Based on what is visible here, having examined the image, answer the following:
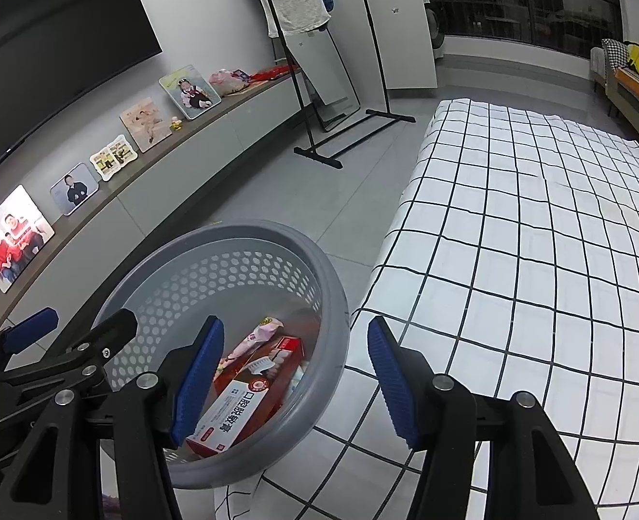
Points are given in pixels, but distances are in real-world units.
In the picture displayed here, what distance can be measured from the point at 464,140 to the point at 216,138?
0.919 meters

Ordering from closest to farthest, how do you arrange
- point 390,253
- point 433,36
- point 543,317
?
point 543,317 → point 390,253 → point 433,36

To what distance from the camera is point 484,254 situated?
23.2 cm

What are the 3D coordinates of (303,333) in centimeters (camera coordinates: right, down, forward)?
(-2.1, 9.9, 39.4)

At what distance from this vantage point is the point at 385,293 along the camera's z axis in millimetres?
228

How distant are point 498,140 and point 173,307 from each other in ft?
1.669

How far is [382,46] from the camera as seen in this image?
1441mm

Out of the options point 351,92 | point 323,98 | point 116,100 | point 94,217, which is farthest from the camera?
point 351,92

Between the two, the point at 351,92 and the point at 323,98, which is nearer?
the point at 323,98

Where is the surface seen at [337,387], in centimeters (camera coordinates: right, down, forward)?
(1.3, 8.5, 18.5)

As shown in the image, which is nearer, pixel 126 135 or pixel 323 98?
pixel 126 135

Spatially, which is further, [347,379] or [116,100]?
[116,100]

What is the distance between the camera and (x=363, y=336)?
0.208 m

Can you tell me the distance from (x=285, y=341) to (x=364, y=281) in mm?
442

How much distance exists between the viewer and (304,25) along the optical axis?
90.5 centimetres

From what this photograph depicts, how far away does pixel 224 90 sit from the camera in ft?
3.746

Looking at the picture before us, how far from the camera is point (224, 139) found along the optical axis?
103.3 cm

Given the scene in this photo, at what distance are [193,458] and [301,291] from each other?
0.734 ft

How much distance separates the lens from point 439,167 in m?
0.331

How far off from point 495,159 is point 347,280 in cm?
55.8

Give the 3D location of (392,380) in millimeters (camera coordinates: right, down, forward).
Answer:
(24, 39, 88)

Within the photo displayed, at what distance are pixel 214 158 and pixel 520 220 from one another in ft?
3.412

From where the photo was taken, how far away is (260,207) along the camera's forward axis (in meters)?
1.171
